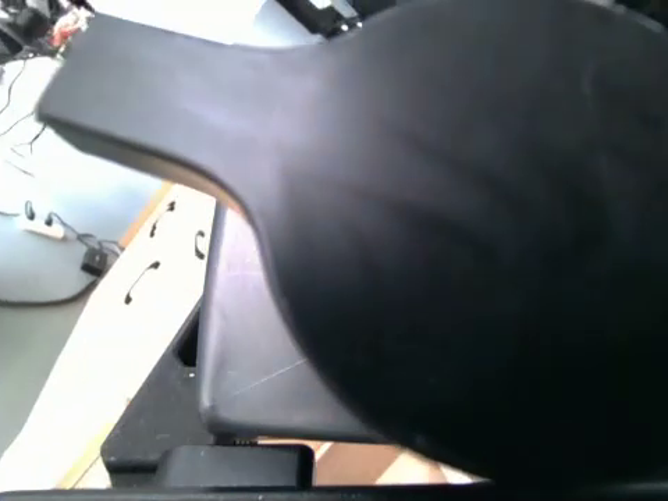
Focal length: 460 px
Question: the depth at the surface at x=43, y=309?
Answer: 68.4 inches.

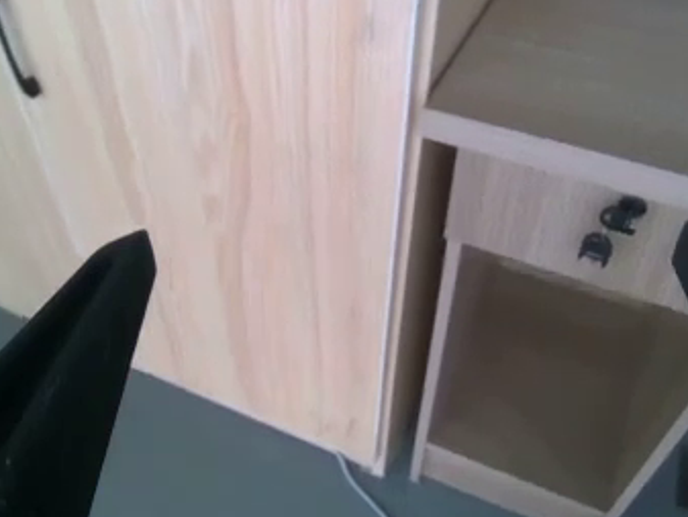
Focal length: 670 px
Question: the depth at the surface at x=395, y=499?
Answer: 41.5 inches.

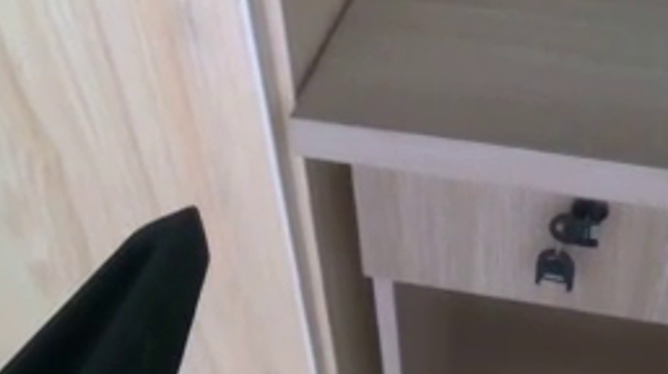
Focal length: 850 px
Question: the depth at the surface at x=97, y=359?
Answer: 3.9 inches.

